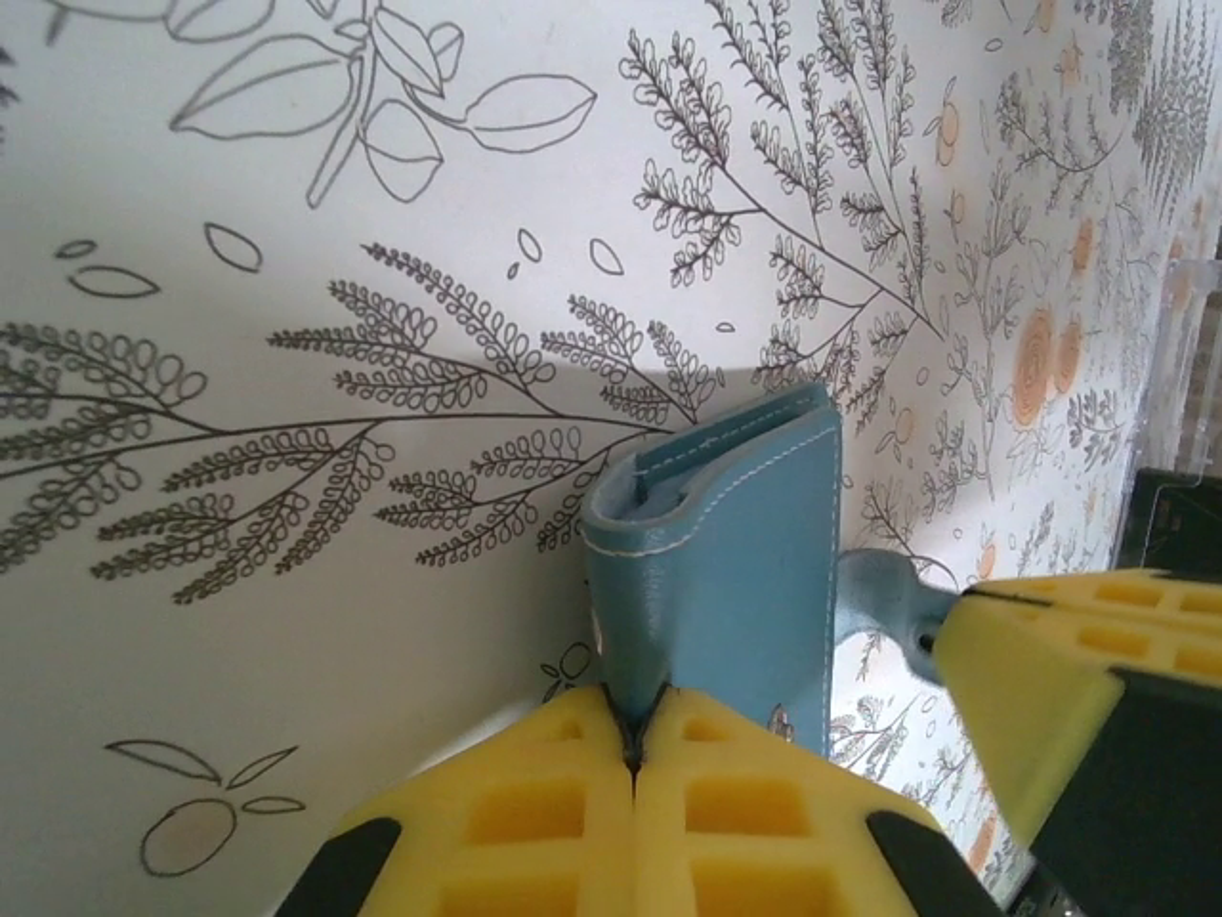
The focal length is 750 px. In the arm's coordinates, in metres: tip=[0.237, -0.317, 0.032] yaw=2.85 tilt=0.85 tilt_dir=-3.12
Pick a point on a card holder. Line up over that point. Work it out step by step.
Card holder: pixel (711, 526)
Spot straight below the gripper: (538, 683)
Offset right in the image ≈ 0.012 m
Offset up in the image ≈ 0.025 m
Image right, in the arm's axes = (cos(yaw), sin(yaw)) = (cos(2.85), sin(2.85)) = (-0.958, 0.287)
Image up, in the arm's axes = (-sin(yaw), cos(yaw)) = (-0.287, -0.958)
Move = offset right × image right + offset up × image up = 0.012 × (-0.958, 0.287) + 0.025 × (-0.287, -0.958) = (-0.019, -0.021) m
New position = tip + move = (0.237, -0.317) + (-0.019, -0.021) = (0.218, -0.338) m
Length of the move = √((-0.019)² + (-0.021)²) = 0.028 m
Lined up before the move (within 0.02 m)? 0.028 ≥ 0.02, so no
